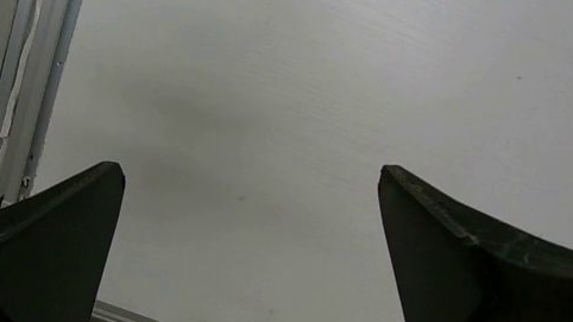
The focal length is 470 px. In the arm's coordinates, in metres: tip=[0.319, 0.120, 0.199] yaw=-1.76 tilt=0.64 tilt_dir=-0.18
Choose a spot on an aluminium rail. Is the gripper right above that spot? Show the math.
Aluminium rail: pixel (52, 11)
Where the gripper would land: (260, 82)
Gap right in the picture ≈ -0.159 m
Gap up in the picture ≈ 0.050 m
Picture right, in the arm's axes = (cos(yaw), sin(yaw)) = (cos(-1.76), sin(-1.76)) = (-0.188, -0.982)
Picture up, in the arm's axes = (-sin(yaw), cos(yaw)) = (0.982, -0.188)
Move = gap right × picture right + gap up × picture up = -0.159 × (-0.188, -0.982) + 0.050 × (0.982, -0.188) = (0.079, 0.147) m
New position = tip + move = (0.319, 0.120) + (0.079, 0.147) = (0.398, 0.267) m
Distance to move = √(0.079² + 0.147²) = 0.167 m
Lined up (within 0.02 m)? 0.167 ≥ 0.02, so no
